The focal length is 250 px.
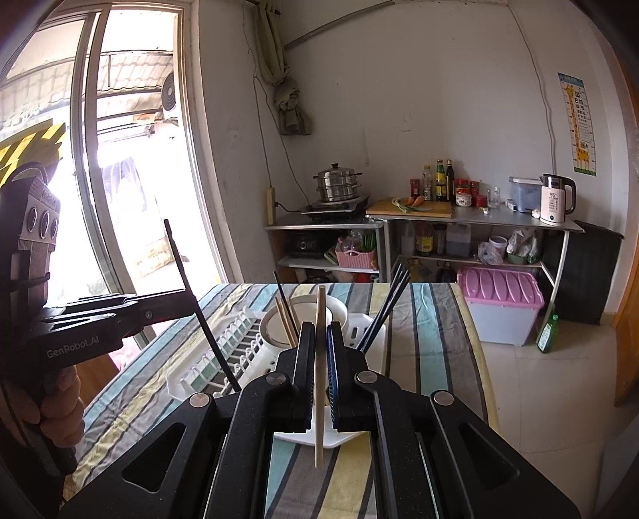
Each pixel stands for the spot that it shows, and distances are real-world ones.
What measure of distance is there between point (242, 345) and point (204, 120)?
1185 millimetres

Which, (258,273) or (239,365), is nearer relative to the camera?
(239,365)

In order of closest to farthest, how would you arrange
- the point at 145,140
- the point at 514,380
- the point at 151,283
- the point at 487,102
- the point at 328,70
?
the point at 514,380 < the point at 487,102 < the point at 328,70 < the point at 145,140 < the point at 151,283

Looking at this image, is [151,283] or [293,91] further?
[151,283]

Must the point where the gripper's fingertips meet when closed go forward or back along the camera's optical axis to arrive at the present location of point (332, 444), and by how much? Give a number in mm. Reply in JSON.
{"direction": "forward", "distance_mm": 121}

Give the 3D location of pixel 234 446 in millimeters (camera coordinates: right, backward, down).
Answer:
(-22, -50, 47)

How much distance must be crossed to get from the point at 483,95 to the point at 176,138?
2.964m

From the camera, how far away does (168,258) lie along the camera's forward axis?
3.413 m

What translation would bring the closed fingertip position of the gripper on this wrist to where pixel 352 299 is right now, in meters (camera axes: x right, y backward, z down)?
(0.082, -0.453, 0.039)

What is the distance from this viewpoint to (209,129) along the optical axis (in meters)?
1.064

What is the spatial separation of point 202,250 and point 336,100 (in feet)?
4.535

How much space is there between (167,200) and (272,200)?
204.8 centimetres

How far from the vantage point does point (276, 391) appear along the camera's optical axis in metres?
0.073

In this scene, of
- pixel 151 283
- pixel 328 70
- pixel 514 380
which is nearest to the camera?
pixel 514 380

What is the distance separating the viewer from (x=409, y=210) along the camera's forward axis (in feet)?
3.693

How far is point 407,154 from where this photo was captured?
4.497 feet

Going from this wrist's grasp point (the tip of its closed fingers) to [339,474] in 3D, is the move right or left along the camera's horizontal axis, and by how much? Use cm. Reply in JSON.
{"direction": "right", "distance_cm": 2.6}

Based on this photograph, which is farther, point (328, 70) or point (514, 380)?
point (328, 70)

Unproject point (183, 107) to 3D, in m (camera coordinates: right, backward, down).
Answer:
(-0.749, -1.004, -0.897)

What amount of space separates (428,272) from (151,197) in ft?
9.723

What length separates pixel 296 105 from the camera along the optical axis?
1490mm

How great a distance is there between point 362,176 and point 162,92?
7.121 ft

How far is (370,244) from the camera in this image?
1322mm

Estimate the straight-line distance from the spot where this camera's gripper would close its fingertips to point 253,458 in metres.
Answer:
0.085

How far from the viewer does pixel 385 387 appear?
0.074 metres

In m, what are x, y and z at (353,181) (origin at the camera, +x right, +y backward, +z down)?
(0.207, -1.364, -0.508)

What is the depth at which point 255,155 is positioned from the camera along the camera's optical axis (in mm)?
1354
